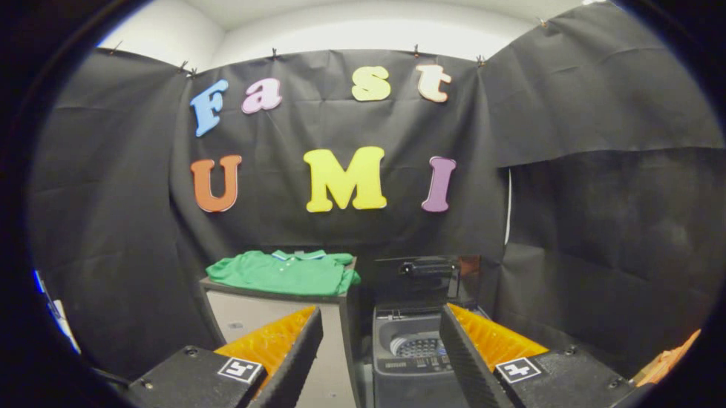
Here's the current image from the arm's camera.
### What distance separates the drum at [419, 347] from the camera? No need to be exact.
approx. 61 cm

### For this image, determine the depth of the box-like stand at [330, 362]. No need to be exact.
approx. 53 cm

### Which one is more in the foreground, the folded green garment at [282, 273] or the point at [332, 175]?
the folded green garment at [282, 273]

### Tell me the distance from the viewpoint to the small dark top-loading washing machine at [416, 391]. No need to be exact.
approx. 45 cm

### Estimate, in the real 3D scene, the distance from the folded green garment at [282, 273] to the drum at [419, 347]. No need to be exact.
approx. 50 cm

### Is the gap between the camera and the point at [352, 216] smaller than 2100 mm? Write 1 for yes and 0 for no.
1

